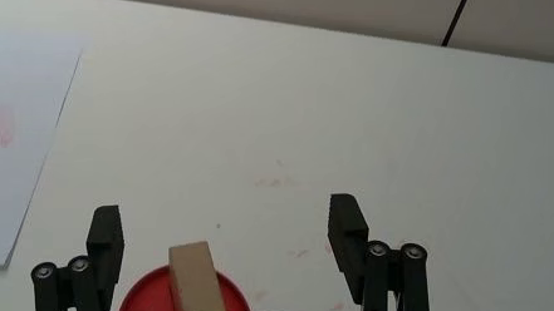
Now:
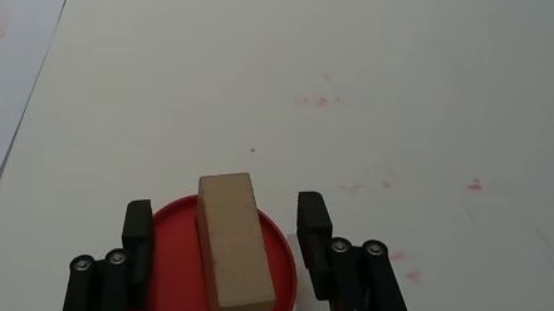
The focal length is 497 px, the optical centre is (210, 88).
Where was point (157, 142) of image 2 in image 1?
[139, 222]
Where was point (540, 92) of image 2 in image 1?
[456, 164]
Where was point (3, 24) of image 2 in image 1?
[10, 129]
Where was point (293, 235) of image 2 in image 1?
[252, 294]
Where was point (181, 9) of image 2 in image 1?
[158, 110]
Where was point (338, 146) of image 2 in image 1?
[289, 218]
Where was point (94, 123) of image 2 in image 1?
[87, 209]
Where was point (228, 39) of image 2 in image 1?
[196, 133]
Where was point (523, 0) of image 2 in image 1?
[441, 88]
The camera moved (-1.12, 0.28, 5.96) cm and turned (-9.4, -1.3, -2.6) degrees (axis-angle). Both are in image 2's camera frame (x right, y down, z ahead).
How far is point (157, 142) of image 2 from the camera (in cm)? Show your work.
In image 1: (139, 222)
Lens distortion: small
Corrected for the turn = (139, 222) rotated by (9.4, 1.3, 2.6) degrees = (148, 134)
Shift in x = 148 − 157 = -9 px, too small to triangulate
Depth by eye ≈ 23.1 cm
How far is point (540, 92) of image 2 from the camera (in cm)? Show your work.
In image 1: (456, 164)
Lens distortion: small
Corrected for the turn = (456, 164) rotated by (9.4, 1.3, 2.6) degrees = (465, 94)
Shift in x = 465 − 540 = -75 px
Pixels from centre = 465 − 210 = 255 px
Depth = (focal length × move right − pixels from centre × move ahead) / shift = (497 × (-1.12) − 255 × 5.96) / (-75) = (-556.64 − 1519.8) / (-75) = -2076.44 / (-75) = 27.7 cm
